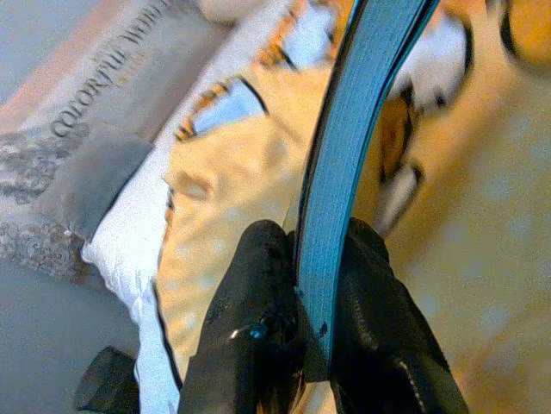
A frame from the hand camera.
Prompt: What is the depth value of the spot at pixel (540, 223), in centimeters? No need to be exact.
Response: approx. 14cm

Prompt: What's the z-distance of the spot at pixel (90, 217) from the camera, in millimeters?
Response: approx. 1163mm

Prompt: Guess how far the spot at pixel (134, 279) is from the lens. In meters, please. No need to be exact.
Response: approx. 0.61m

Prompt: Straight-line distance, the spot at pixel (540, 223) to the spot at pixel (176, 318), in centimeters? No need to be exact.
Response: approx. 21cm

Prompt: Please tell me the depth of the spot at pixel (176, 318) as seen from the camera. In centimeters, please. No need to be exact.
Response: approx. 23cm

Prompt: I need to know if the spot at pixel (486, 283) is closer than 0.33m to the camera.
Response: yes

